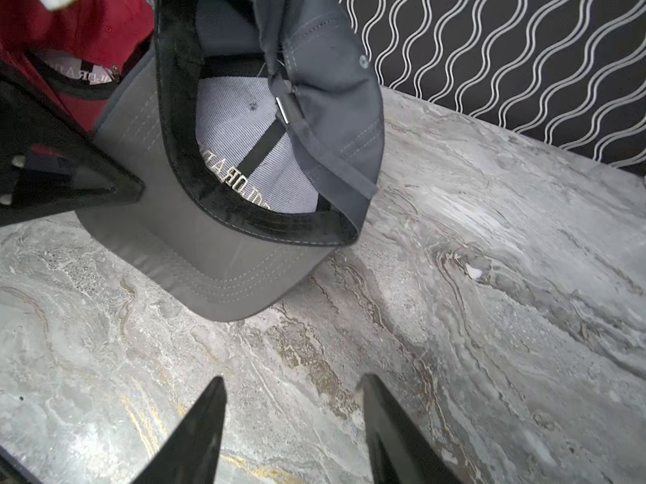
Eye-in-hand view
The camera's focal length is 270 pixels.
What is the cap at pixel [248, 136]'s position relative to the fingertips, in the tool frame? 4.7 centimeters left, 5.3 centimeters up, 19.8 centimeters forward
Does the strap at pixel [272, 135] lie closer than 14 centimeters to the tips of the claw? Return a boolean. false
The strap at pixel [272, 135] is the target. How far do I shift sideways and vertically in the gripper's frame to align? 2.5 centimeters left, 5.4 centimeters up
